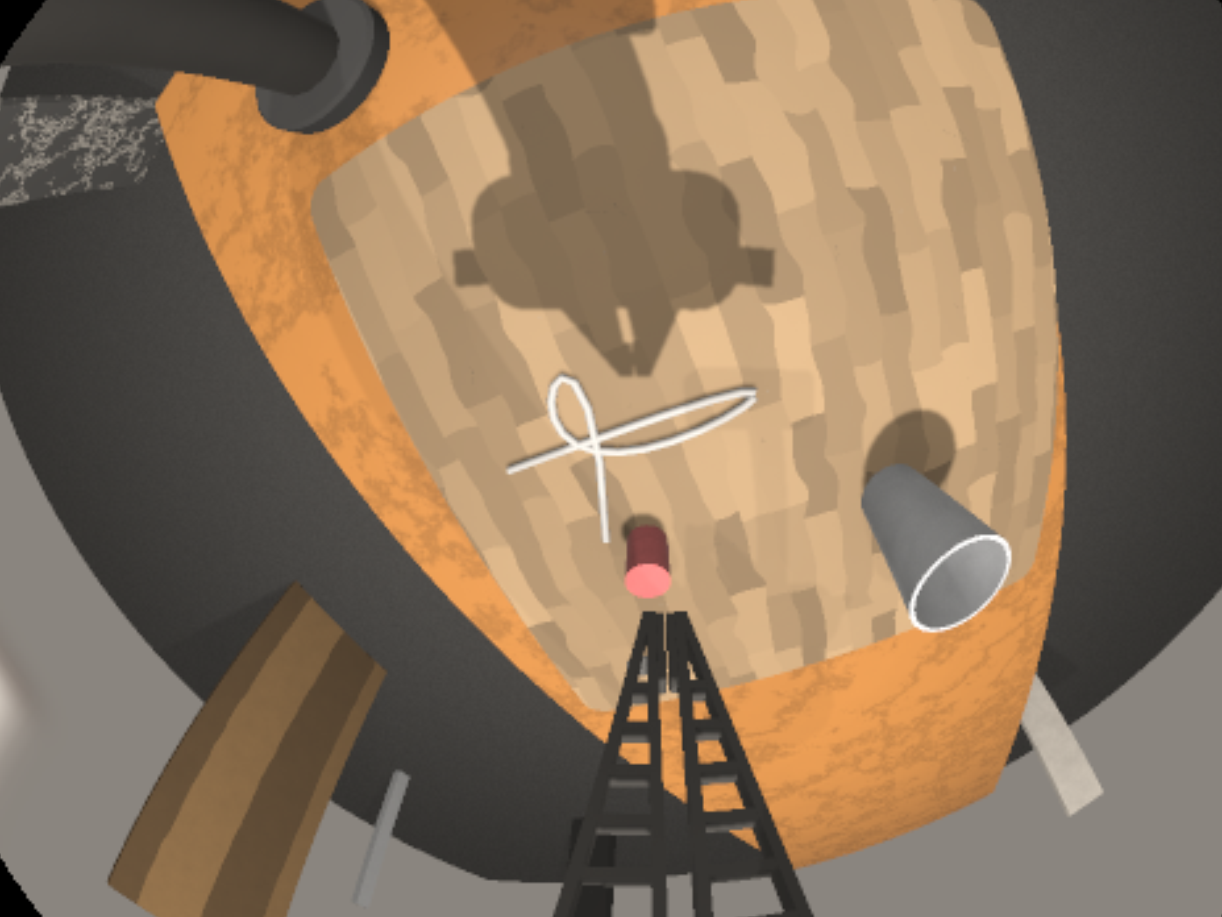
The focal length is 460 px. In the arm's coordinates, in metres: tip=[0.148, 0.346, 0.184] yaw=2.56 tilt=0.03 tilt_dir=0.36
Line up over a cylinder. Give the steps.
Cylinder: at (646, 562)
Where the gripper would land: (655, 446)
Gap right in the image ~ -0.005 m
Gap up in the image ~ -0.057 m
Image right, in the arm's axes = (cos(yaw), sin(yaw)) = (cos(2.56), sin(2.56)) = (-0.836, 0.549)
Image up, in the arm's axes = (-sin(yaw), cos(yaw)) = (-0.549, -0.836)
Move = gap right * image right + gap up * image up = -0.005 * (-0.836, 0.549) + (-0.057) * (-0.549, -0.836) = (0.035, 0.045) m
New position = tip + move = (0.148, 0.346) + (0.035, 0.045) = (0.183, 0.391) m
Length of the move = sqrt(0.035**2 + 0.045**2) = 0.057 m
Lined up before moving (within 0.02 m)? 0.057 >= 0.02, so no
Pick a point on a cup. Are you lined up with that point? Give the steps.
Cup: at (930, 536)
Where the gripper would land: (655, 446)
Gap right in the image ~ 0.139 m
Gap up in the image ~ -0.013 m
Image right, in the arm's axes = (cos(yaw), sin(yaw)) = (cos(2.56), sin(2.56)) = (-0.836, 0.549)
Image up, in the arm's axes = (-sin(yaw), cos(yaw)) = (-0.549, -0.836)
Move = gap right * image right + gap up * image up = 0.139 * (-0.836, 0.549) + (-0.013) * (-0.549, -0.836) = (-0.109, 0.087) m
New position = tip + move = (0.148, 0.346) + (-0.109, 0.087) = (0.039, 0.433) m
Length of the move = sqrt((-0.109)**2 + 0.087**2) = 0.139 m
Lined up (within 0.02 m)? 0.139 >= 0.02, so no
